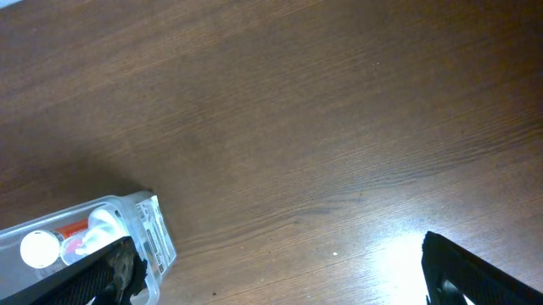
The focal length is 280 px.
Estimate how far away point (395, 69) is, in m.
0.372
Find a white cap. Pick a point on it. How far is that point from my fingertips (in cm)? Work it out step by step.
Where the fingertips would meet: at (268, 252), depth ≈ 9.5 cm
White cap: at (40, 244), depth ≈ 25.0 cm
Ahead = object depth - fingertip depth = 25.0 - 9.5 = 15.5 cm
Right of the fingertips ≈ -20.9 cm
Down from the fingertips ≈ 5.0 cm
Distance = √(ahead² + right² + down²) = √(15.5² + (-20.9)² + 5.0²) = 26.5 cm
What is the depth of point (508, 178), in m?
0.375
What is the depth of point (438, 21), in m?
0.368
